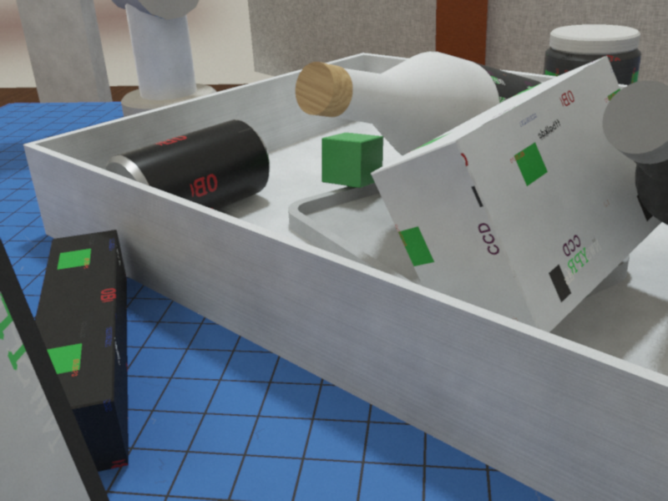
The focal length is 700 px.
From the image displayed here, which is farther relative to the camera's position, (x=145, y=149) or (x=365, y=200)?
(x=365, y=200)

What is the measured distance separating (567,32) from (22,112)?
68.6 cm

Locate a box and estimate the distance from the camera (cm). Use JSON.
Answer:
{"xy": [89, 338], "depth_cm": 35.3}

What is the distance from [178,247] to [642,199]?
0.265 m

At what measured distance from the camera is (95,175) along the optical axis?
47.2 cm

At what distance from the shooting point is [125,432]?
1.094 feet

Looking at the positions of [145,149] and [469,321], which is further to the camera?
[145,149]

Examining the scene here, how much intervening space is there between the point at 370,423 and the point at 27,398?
189 mm

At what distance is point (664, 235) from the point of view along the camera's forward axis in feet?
1.657

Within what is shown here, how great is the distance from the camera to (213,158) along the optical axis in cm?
54.6

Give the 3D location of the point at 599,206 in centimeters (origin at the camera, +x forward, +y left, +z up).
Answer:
(37.3, -14.1, 2.3)

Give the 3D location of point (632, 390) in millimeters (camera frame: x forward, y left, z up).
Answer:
(250, -106, -50)

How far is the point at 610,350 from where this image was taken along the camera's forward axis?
38.3 centimetres

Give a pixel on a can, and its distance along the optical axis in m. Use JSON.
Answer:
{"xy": [201, 164], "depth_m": 0.538}

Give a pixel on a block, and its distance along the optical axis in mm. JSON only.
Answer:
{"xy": [351, 159], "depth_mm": 562}

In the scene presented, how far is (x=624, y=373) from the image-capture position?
0.250 metres

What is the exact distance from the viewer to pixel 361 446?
329 mm

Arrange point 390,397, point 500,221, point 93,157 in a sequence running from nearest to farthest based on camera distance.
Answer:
point 500,221, point 390,397, point 93,157

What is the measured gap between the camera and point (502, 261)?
0.324 metres

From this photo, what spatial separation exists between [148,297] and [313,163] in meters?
0.267
